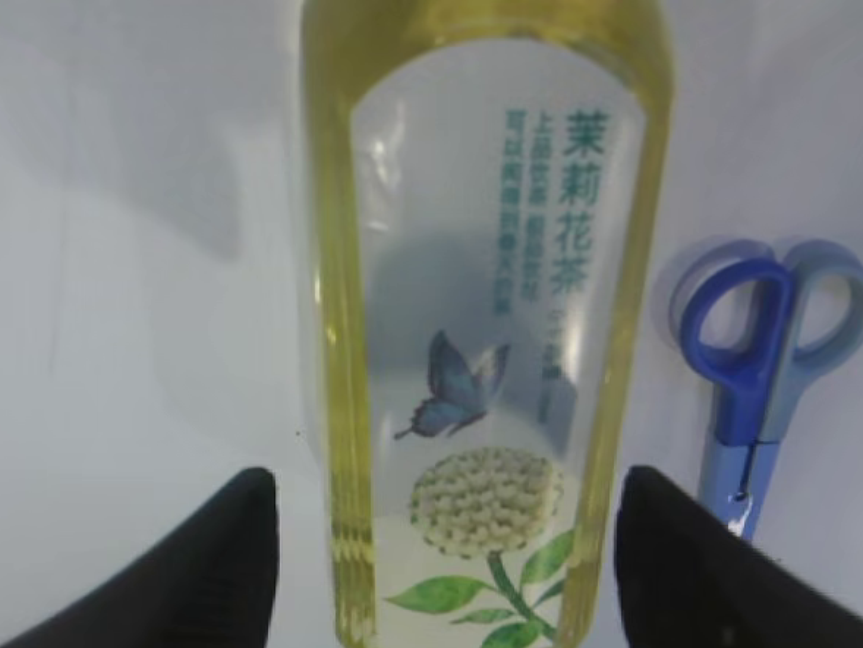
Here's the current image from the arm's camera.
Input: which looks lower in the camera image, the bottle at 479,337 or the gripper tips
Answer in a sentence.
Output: In the camera image, the gripper tips appear lower than the bottle at 479,337.
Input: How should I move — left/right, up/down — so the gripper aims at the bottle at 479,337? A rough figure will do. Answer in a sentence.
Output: Move 0 cm right and 3 cm up.
